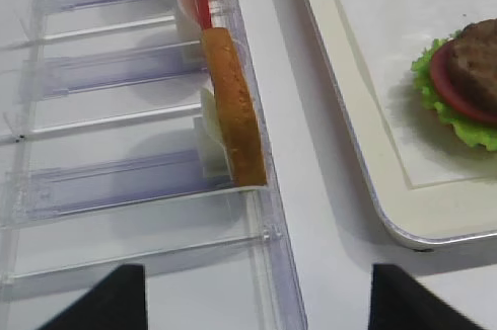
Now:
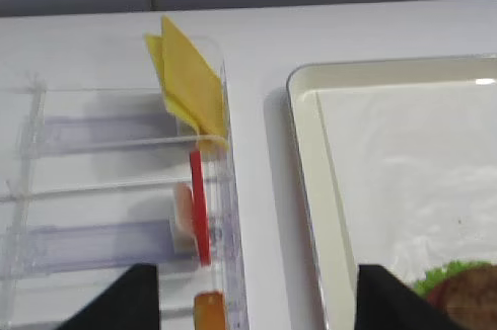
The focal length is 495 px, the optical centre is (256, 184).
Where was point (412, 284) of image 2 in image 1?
[421, 67]
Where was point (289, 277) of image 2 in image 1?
[298, 76]
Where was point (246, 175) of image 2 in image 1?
[249, 5]
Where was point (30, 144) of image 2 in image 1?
[42, 4]
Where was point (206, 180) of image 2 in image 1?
[210, 13]
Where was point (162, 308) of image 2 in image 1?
[177, 111]
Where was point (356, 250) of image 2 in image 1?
[363, 47]
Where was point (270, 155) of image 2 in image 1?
out of view
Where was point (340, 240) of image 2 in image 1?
[346, 42]
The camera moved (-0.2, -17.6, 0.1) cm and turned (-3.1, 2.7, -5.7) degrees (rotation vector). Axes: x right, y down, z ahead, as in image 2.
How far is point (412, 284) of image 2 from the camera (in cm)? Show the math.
Same point in image 1: (421, 67)
Lens distortion: small
Corrected for the turn = (421, 67) rotated by (3.1, -2.7, 5.7) degrees = (410, 56)
Parallax in y = 56 - 284 = -228 px
Pixels from centre = 56 - 184 = -128 px
Depth = (focal length * move down - pixels from centre * move ahead) / parallax = (495 * (-17.6) - (-128) * 0.1) / (-228) = (-8712 - (-12.8)) / (-228) = -8699.2 / (-228) = 38.2 cm
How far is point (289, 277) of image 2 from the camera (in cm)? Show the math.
Same point in image 1: (298, 76)
Lens distortion: small
Corrected for the turn = (298, 76) rotated by (3.1, -2.7, 5.7) degrees = (287, 52)
Parallax in y = 52 - 277 = -225 px
Pixels from centre = 52 - 184 = -132 px
Depth = (focal length * move down - pixels from centre * move ahead) / parallax = (495 * (-17.6) - (-132) * 0.1) / (-225) = (-8712 - (-13.2)) / (-225) = -8698.8 / (-225) = 38.7 cm
